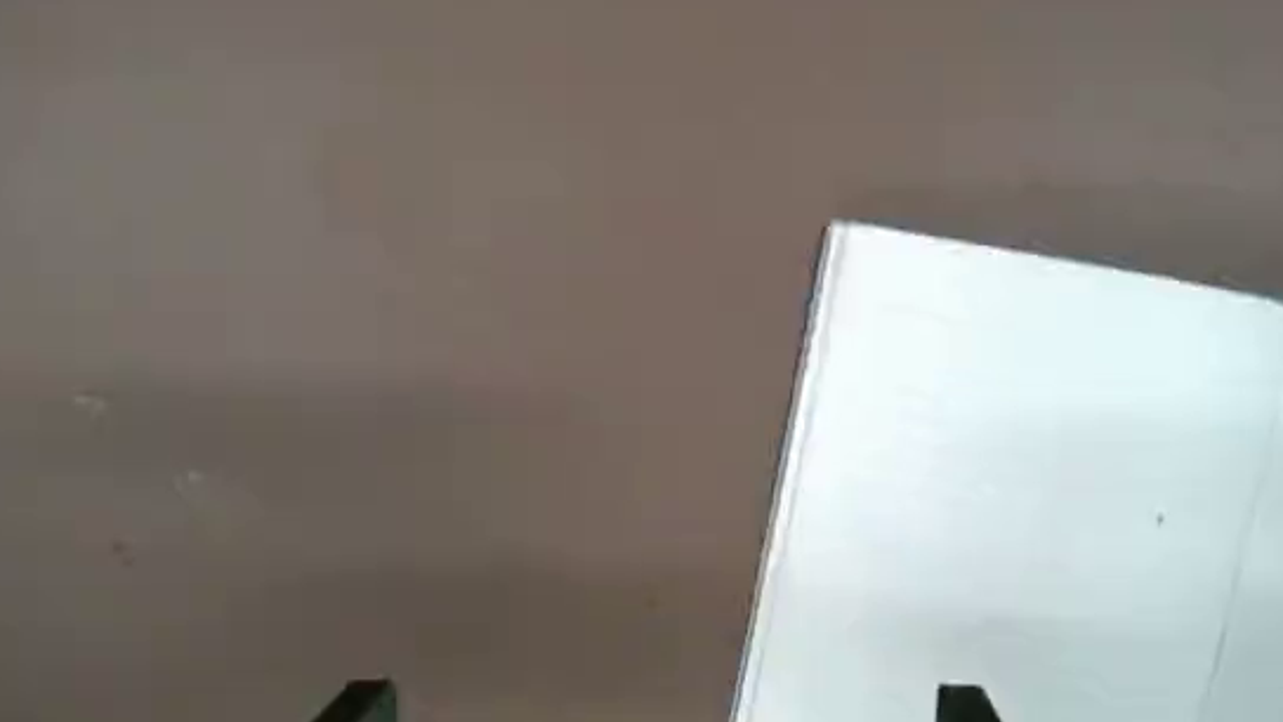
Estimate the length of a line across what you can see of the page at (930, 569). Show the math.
Physical span: about 14.6 cm
Edge pixels: (769, 535), (1219, 630)
Apparent span = sqrt((1219 - 769)^2 + (630 - 535)^2) = 460 px
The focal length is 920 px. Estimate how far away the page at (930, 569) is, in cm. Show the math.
Depth = focal length * physical span / apparent span = 920 * 14.6 / 460 = 29.2 cm
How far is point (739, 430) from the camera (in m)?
0.30
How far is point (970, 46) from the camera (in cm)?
28.2
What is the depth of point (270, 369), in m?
0.30
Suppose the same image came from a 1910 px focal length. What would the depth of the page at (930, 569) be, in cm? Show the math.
Depth = focal length * physical span / apparent span = 1910 * 14.6 / 460 = 60.6 cm
